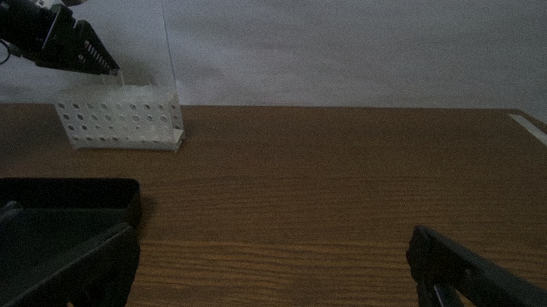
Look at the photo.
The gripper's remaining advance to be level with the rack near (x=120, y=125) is 31.7cm.
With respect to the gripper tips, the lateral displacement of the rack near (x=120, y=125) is 26.9cm left.
